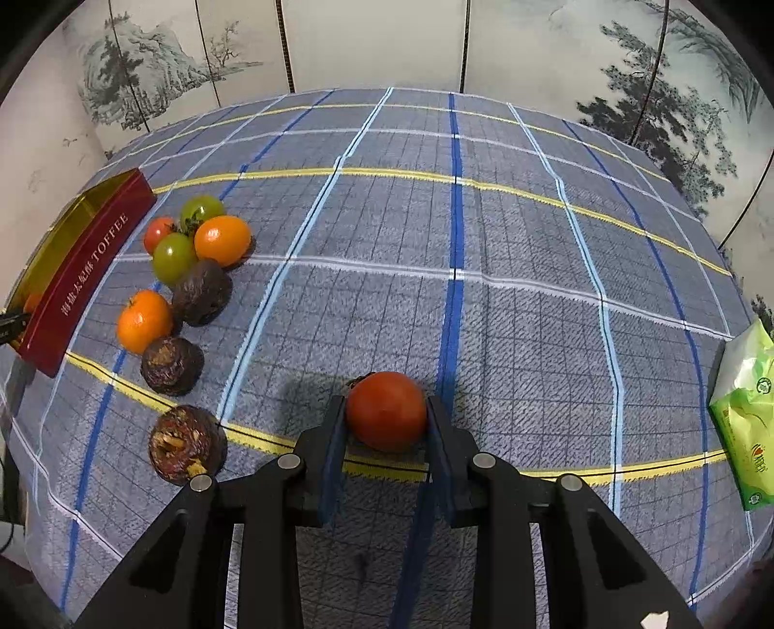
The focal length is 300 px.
Horizontally in the image, the red tomato at pixel column 385, row 405 is, relative to the orange tomato at pixel column 221, row 239, to the right.
The vertical direction in the picture that takes the red tomato at pixel column 385, row 405 to the orange tomato at pixel column 221, row 239 is up.
Pushing the red tomato at pixel column 385, row 405 to the orange tomato at pixel column 221, row 239 moves it, in depth from the camera, farther
